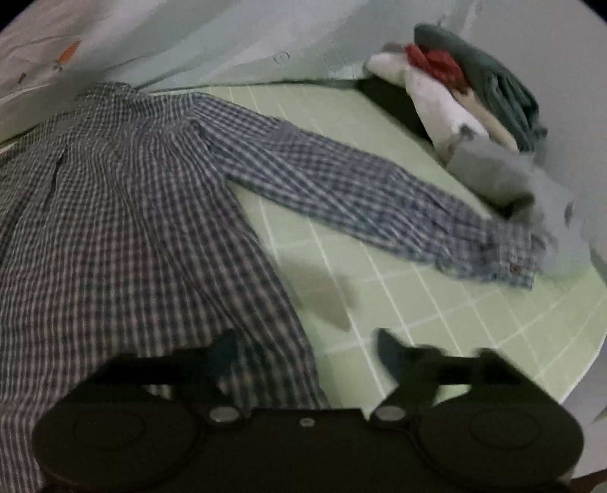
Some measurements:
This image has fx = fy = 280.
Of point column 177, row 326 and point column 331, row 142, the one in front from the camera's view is point column 177, row 326.
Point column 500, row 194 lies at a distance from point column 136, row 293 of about 416 millimeters.
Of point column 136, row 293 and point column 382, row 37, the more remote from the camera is point column 382, row 37.
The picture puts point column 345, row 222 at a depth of 244 millimeters.
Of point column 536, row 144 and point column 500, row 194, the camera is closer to point column 500, row 194.
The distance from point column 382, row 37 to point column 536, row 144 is 390 millimeters.
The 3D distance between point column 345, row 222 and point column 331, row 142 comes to 144 millimeters.
